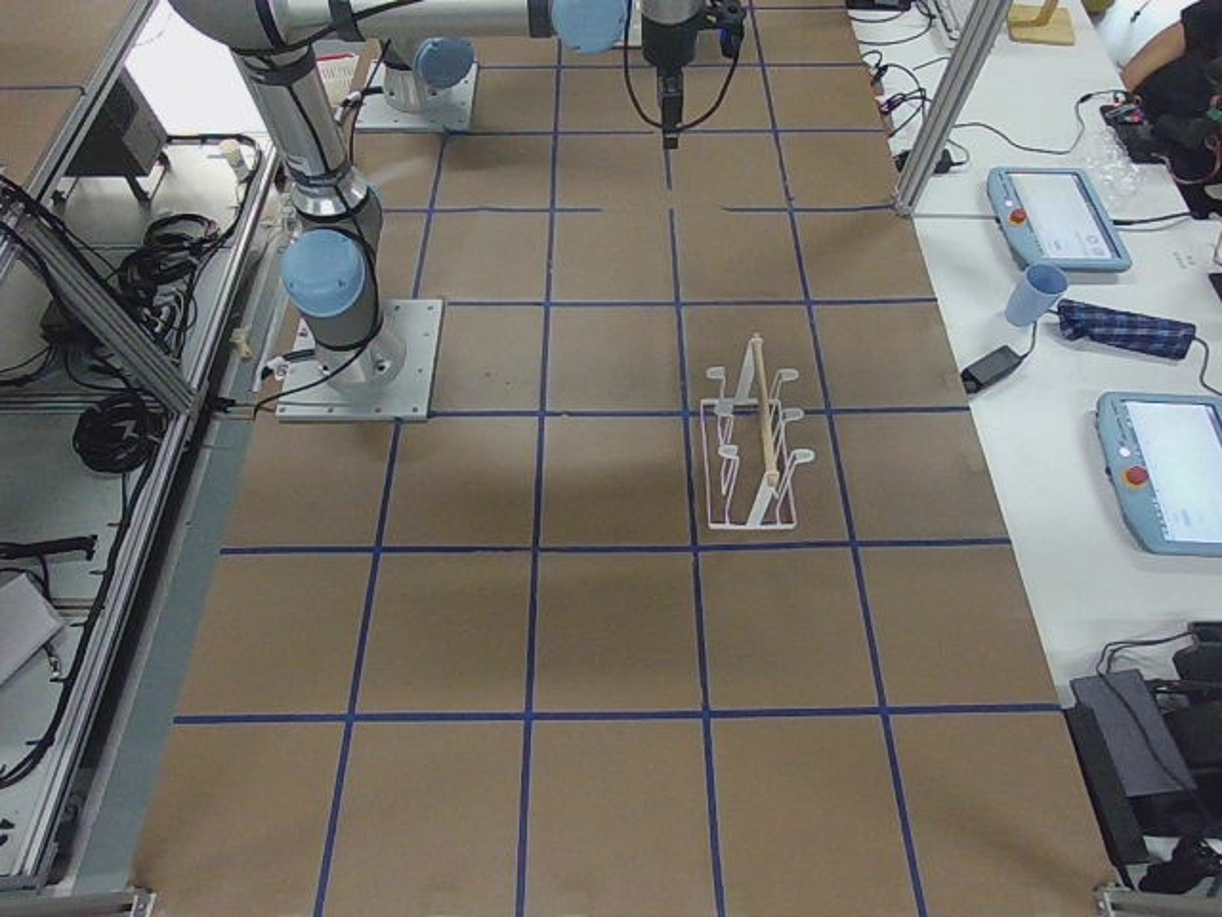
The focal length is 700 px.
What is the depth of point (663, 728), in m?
0.936
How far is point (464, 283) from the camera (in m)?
1.326
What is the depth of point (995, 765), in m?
0.910
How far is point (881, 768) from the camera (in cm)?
90.9
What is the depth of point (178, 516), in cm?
196.9
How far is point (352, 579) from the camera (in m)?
1.042
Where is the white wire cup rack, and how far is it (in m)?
(760, 453), 0.937 m
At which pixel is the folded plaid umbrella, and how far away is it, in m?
(1083, 321), 1.326 m
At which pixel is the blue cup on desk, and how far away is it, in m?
(1041, 285), 1.314 m
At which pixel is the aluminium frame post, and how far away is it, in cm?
(976, 41), 110.3 cm
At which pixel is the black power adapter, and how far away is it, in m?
(976, 377), 1.287 m
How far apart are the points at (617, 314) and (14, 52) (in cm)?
159.0
